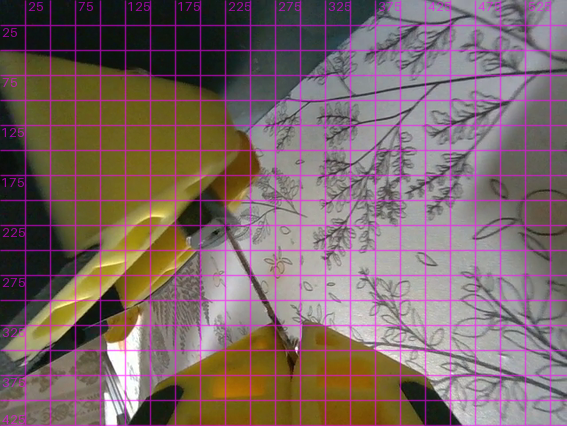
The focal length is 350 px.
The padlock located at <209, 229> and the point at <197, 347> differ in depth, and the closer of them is the padlock located at <209, 229>.
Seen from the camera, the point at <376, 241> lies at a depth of 0.099 m.
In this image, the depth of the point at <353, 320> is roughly 0.107 m.
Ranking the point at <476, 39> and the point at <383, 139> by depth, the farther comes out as the point at <383, 139>.
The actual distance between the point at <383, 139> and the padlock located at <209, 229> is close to 0.053 m.
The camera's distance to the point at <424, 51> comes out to 0.083 m.
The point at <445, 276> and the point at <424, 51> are 0.055 m apart.
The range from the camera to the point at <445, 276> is 0.082 m.
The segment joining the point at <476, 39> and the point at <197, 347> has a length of 0.221 m.
